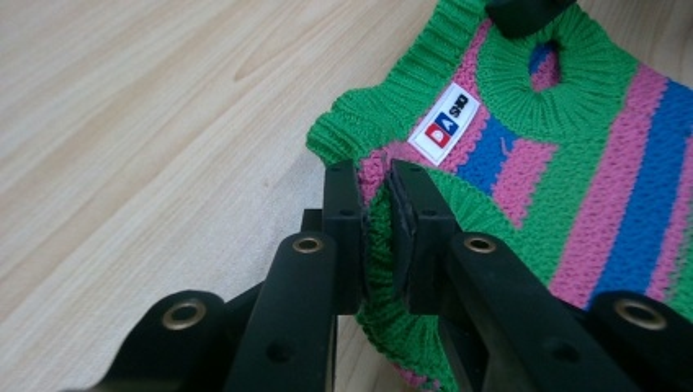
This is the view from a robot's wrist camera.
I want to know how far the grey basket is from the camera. The camera can't see the grey basket from here.
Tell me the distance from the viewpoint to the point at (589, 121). Approximately 13.8 cm.
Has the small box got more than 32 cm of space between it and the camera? I don't see any small box in this image.
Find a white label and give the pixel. (445, 123)
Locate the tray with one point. No tray in view, so I can't say.
